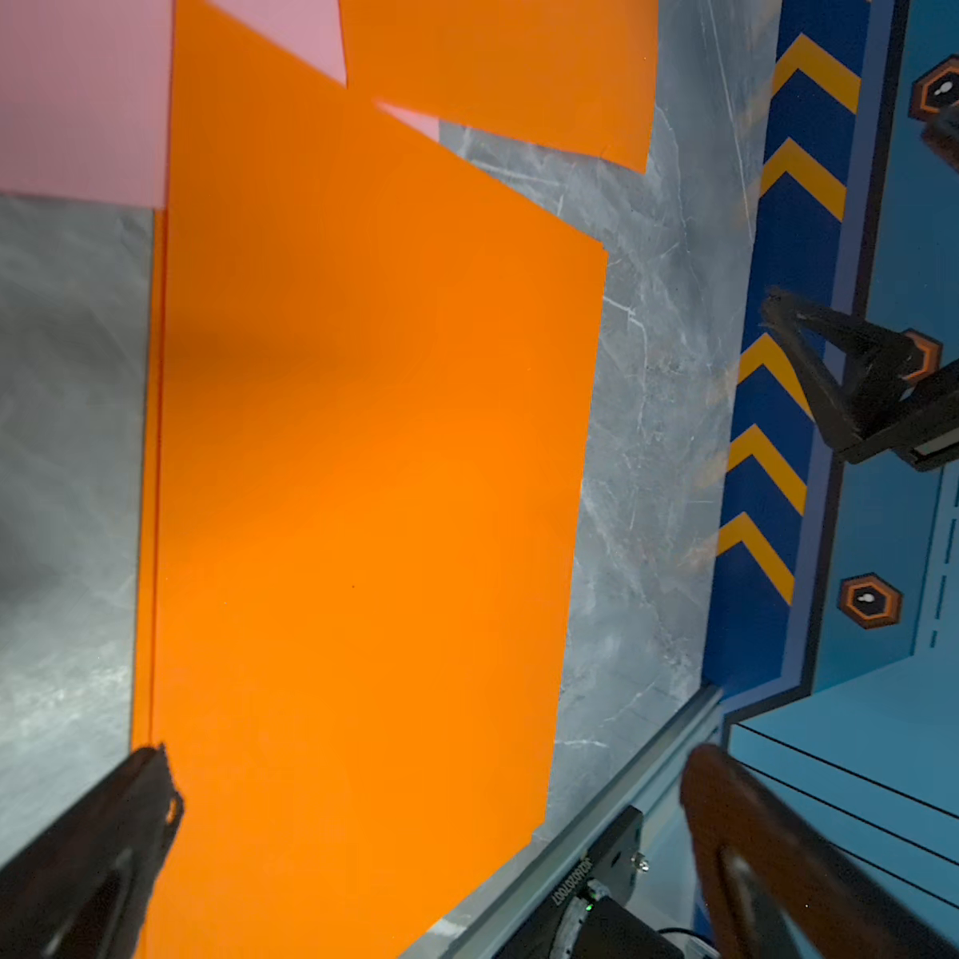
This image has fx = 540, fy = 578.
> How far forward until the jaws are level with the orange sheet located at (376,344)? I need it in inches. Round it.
around 5 inches
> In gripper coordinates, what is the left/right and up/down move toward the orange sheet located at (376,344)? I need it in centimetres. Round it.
left: 2 centimetres; up: 4 centimetres
